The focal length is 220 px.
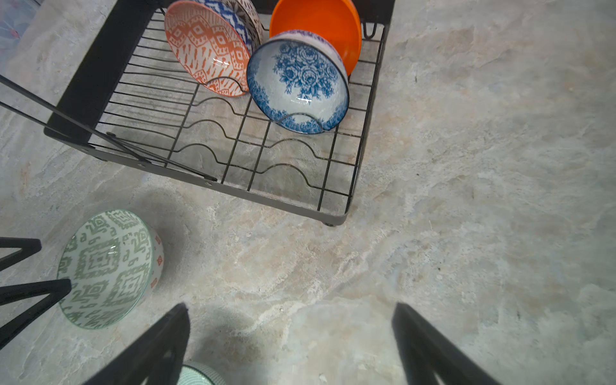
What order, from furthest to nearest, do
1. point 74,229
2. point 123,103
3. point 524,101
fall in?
point 123,103, point 74,229, point 524,101

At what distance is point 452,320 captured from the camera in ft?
0.746

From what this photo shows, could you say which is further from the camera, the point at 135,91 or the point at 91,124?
the point at 135,91

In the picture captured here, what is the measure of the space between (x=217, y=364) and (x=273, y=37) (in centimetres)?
33.4

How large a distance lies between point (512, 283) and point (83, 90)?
1.944ft

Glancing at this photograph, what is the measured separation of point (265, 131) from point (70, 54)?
449 millimetres

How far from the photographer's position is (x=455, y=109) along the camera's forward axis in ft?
0.935

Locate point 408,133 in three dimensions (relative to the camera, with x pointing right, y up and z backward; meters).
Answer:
(0.151, 0.073, -0.286)

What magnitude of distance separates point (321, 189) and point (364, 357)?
0.590ft

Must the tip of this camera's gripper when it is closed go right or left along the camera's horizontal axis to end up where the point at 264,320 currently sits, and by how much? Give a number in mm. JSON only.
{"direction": "left", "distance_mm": 36}

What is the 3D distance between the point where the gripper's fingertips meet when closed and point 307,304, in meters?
0.173

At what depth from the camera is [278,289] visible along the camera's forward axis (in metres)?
0.261

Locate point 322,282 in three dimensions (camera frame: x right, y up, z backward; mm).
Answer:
(33, -99, -256)

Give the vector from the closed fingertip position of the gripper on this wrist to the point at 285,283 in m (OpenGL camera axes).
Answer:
(-0.012, -0.052, -0.166)

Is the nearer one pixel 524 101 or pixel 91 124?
pixel 524 101

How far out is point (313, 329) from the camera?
24.5cm

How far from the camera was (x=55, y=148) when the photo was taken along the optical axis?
36.8 cm

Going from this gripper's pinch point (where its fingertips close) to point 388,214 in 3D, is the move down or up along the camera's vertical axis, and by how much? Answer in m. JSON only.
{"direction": "up", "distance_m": 0.025}

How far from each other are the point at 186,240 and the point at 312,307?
184 mm

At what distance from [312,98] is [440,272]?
0.823 feet

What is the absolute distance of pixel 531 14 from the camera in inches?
12.02

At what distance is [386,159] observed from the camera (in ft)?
0.924

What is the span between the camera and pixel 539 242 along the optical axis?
0.234 meters

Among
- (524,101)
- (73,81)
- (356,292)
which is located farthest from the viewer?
(73,81)

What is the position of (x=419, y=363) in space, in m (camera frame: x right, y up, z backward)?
(0.049, -0.062, -0.084)

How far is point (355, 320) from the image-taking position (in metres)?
0.241
